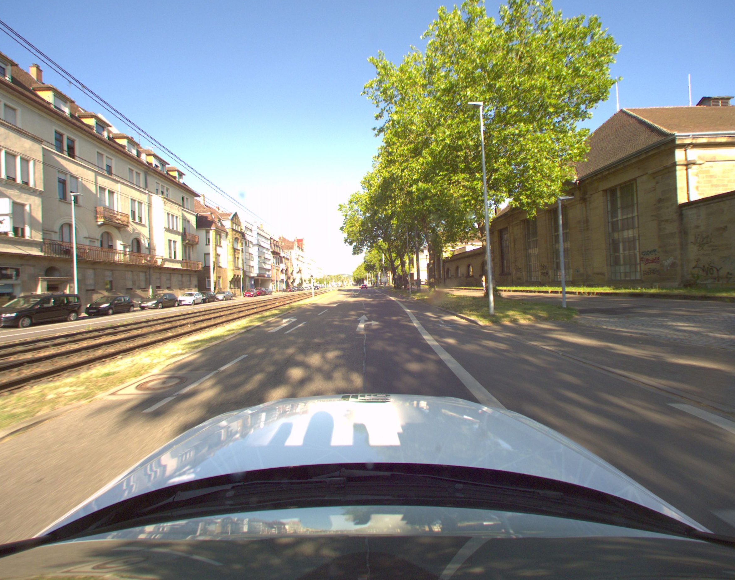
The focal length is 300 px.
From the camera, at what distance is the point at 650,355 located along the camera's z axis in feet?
20.0

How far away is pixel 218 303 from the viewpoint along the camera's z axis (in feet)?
130

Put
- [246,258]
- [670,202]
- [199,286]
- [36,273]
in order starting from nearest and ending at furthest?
1. [670,202]
2. [36,273]
3. [199,286]
4. [246,258]

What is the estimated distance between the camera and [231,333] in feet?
32.2

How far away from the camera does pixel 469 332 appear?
1010 cm

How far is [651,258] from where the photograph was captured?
1801cm

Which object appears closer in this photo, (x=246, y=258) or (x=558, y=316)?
(x=558, y=316)

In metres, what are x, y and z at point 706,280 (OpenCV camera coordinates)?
(16.97, -0.47, 15.44)

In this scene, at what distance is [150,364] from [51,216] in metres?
26.8

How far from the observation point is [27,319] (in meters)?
16.6

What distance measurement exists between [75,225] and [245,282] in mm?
39544

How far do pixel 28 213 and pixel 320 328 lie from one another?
24.5 m

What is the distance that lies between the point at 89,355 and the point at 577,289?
82.1ft

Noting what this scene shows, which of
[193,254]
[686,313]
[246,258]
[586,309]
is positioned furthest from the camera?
[246,258]

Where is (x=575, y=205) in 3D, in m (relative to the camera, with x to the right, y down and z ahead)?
(15.92, -6.41, 23.24)

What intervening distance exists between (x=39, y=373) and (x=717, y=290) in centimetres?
2301

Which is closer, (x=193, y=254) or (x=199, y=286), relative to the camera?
(x=193, y=254)

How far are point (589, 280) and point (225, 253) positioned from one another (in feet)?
174

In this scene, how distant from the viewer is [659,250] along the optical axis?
17.5 meters

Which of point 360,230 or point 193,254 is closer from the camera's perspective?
point 193,254

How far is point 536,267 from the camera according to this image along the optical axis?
96.1 feet

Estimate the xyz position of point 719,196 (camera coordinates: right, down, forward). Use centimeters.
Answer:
(1665, -437, 1448)

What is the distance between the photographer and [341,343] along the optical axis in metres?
8.07
